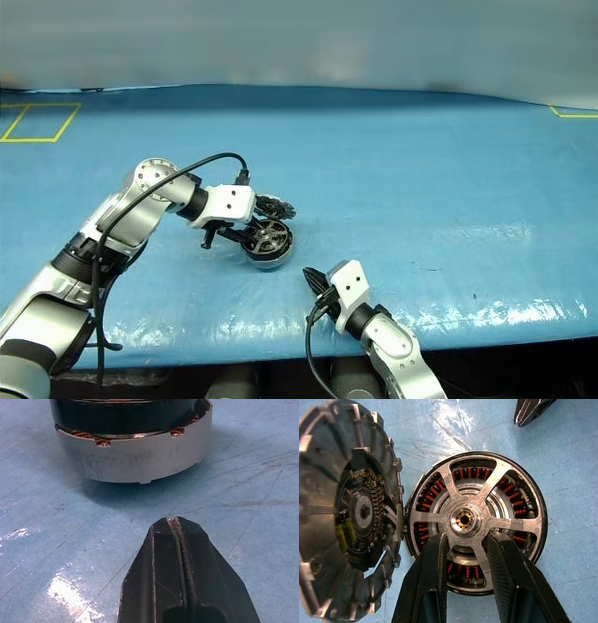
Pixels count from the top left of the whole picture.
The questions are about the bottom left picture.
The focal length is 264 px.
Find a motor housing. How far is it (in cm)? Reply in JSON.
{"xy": [134, 456], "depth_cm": 13.1}
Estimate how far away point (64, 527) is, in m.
0.145
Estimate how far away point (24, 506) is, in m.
0.163
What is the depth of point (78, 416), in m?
0.130
